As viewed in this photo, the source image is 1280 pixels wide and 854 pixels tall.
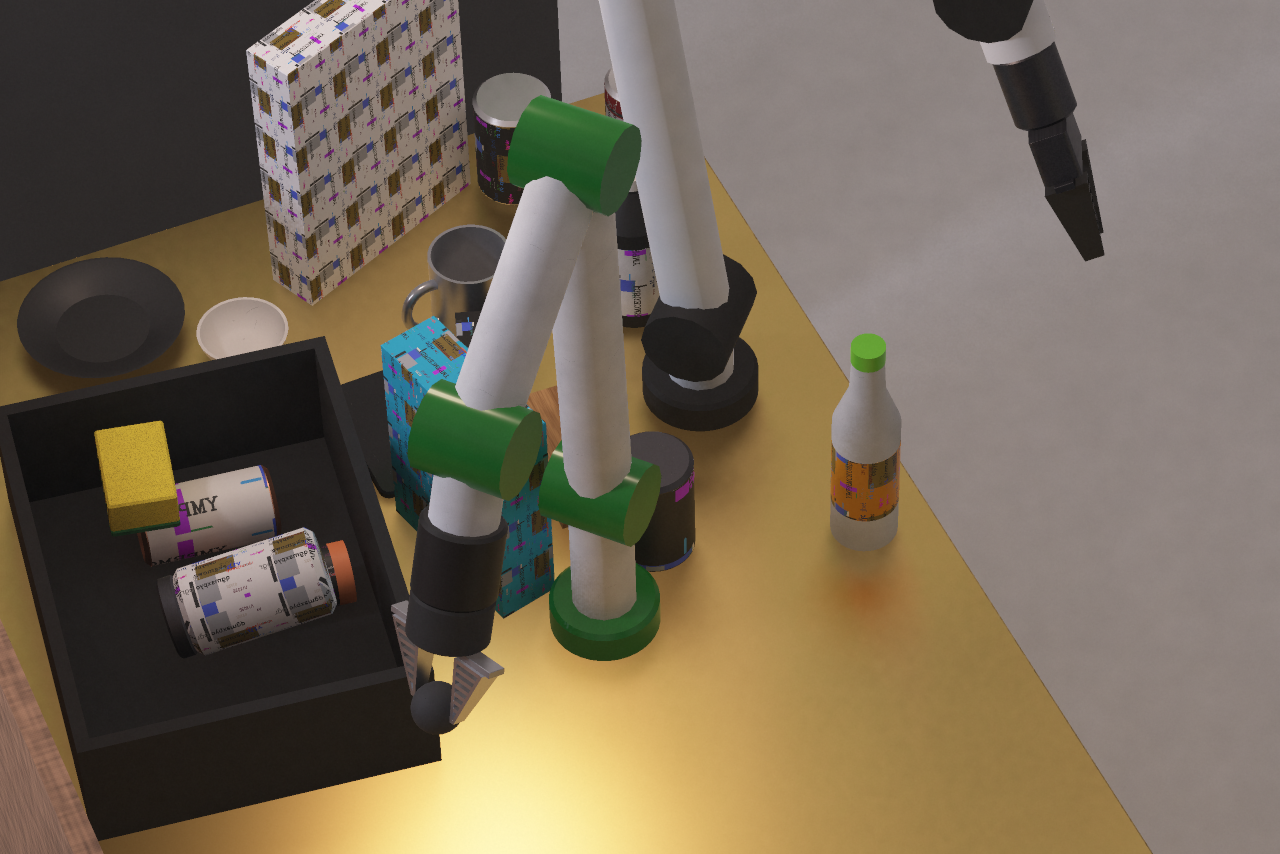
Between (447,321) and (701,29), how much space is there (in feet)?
5.247

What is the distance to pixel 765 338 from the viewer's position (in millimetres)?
4043

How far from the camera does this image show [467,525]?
11.105 ft

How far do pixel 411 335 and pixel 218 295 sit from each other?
1.295 ft

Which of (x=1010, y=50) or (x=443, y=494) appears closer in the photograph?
(x=443, y=494)

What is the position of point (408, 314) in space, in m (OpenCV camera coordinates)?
(-0.211, -0.102, 3.999)

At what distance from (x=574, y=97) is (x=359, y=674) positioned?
1.808 meters

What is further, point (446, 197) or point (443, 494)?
point (446, 197)

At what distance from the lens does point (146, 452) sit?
3.817 metres

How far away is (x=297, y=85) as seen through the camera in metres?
3.887

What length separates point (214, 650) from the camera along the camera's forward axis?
3.694 meters

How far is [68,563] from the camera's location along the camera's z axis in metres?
3.872

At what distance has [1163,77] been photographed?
547.2 cm

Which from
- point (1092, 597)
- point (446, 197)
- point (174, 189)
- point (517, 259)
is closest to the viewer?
point (517, 259)

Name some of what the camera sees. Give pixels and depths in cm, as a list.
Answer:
- sponge (137, 478): 379.6 cm
- bowl (241, 327): 405.8 cm

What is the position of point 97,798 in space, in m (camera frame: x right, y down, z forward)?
(-0.448, 0.307, 3.628)

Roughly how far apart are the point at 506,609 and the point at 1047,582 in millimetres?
1244

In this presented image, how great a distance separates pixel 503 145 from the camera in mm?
4106
